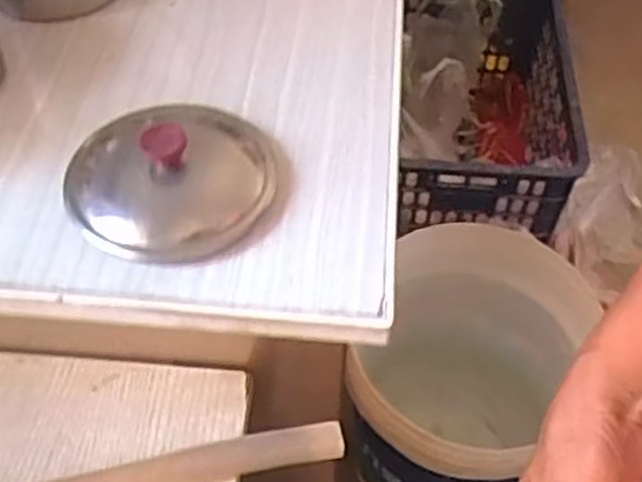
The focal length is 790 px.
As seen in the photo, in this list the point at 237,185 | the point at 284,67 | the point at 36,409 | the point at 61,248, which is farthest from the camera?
the point at 36,409

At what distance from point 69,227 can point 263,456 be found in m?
0.187

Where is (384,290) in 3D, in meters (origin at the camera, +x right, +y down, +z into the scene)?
(0.029, 0.023, 0.360)

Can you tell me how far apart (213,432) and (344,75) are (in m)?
0.235

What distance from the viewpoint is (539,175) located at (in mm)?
1154

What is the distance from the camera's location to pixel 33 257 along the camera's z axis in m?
0.368

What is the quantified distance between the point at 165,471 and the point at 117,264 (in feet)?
0.517

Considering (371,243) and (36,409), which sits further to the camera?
(36,409)

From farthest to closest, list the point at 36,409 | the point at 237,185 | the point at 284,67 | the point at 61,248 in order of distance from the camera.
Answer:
1. the point at 36,409
2. the point at 284,67
3. the point at 237,185
4. the point at 61,248

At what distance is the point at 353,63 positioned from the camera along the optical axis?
1.545ft

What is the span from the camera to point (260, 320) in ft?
1.167

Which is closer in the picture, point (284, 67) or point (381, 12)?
point (284, 67)

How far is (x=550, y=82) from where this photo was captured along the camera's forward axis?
1391 millimetres

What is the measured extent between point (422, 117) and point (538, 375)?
526 millimetres

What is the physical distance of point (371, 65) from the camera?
1.541ft

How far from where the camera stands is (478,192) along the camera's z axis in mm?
1201

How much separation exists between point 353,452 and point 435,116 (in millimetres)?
638

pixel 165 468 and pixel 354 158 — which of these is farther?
pixel 165 468

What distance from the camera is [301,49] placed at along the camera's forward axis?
0.468 metres

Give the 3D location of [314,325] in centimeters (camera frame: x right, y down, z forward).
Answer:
(-0.3, 3.8, 35.6)

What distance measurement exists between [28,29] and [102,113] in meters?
0.084

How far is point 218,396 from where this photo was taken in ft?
1.670

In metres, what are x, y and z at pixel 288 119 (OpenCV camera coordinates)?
(-0.018, -0.067, 0.431)
